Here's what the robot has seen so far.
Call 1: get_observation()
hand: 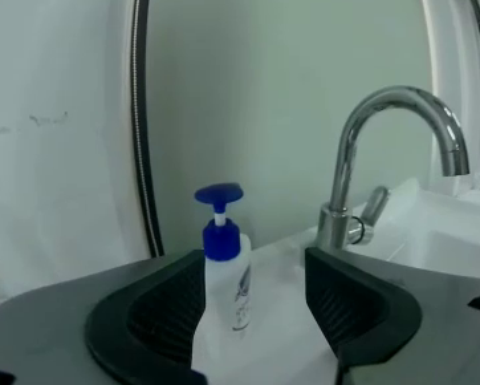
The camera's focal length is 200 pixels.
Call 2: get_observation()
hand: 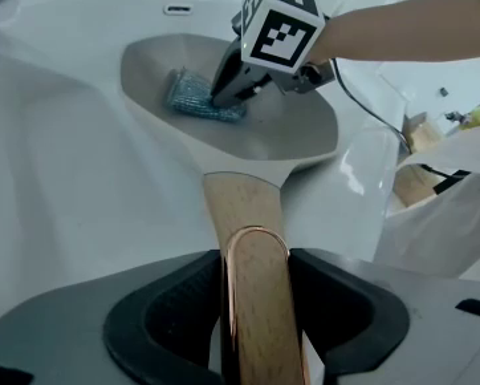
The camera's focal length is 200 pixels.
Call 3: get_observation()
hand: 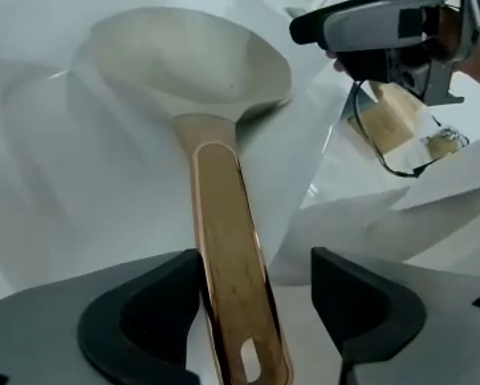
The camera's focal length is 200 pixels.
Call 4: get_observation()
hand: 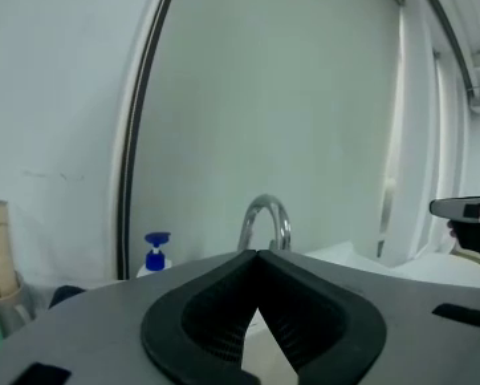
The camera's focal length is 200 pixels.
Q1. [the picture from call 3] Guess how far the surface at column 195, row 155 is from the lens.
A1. 123 mm

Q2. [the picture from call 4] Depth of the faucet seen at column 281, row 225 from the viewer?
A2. 283 mm

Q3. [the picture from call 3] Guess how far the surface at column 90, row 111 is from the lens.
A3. 230 mm

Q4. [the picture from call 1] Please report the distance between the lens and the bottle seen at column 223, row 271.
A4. 157 mm

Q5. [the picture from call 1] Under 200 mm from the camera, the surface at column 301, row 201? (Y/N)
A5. N

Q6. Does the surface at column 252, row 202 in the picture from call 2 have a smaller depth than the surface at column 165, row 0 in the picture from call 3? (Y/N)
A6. Y

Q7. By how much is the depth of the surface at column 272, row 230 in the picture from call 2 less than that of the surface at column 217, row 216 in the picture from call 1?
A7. 40 mm

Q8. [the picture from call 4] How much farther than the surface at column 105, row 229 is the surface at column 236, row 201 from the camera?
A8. 279 mm

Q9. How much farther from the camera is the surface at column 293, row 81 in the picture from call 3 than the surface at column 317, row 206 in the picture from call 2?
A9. 113 mm

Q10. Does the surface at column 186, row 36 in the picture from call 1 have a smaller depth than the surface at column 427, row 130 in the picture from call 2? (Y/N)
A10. Y

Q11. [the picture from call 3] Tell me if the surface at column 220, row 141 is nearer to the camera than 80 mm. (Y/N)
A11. N

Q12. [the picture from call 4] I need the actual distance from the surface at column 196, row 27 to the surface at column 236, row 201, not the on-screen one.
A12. 527 mm

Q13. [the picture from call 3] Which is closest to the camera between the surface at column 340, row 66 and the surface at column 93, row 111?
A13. the surface at column 340, row 66

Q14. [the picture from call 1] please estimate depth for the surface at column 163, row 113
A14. 320 mm

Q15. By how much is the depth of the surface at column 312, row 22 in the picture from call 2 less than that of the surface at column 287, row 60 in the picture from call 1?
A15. 245 mm

